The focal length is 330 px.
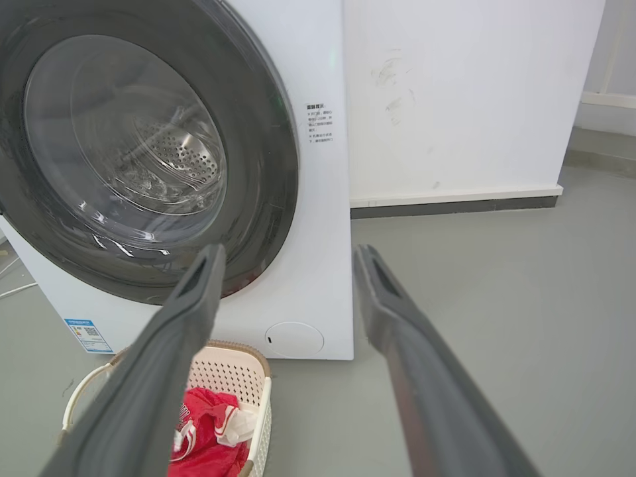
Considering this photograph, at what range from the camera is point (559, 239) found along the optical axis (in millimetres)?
970

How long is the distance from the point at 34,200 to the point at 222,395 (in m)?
0.47

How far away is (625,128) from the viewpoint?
52.14 inches

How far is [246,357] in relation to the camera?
560 mm

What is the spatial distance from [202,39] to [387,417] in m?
0.64

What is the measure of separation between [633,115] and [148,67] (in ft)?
5.51

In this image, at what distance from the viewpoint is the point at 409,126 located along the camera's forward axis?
3.217ft

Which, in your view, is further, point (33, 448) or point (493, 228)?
point (493, 228)

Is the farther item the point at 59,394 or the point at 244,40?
the point at 59,394

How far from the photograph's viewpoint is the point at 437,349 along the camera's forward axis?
0.08 meters

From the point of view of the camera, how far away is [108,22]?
0.32 meters

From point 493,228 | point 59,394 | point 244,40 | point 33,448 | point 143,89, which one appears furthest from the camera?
point 493,228

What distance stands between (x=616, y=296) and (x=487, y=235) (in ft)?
1.05

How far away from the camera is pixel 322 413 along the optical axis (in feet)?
2.00

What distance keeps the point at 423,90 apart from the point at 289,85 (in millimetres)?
678

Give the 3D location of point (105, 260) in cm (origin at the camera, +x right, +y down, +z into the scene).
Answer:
(-35.2, 3.6, 50.6)

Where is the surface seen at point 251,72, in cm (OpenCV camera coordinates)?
(-6.6, -16.4, 31.7)

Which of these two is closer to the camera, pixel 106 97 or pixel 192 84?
pixel 192 84

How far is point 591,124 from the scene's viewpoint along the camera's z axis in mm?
1357

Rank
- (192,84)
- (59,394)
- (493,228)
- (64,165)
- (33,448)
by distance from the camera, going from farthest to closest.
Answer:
(493,228) > (59,394) > (33,448) > (64,165) > (192,84)

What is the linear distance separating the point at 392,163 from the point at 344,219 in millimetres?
637

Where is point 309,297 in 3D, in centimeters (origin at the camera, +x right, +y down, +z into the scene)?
(-1.6, 10.1, 56.4)

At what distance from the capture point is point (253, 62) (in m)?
0.31
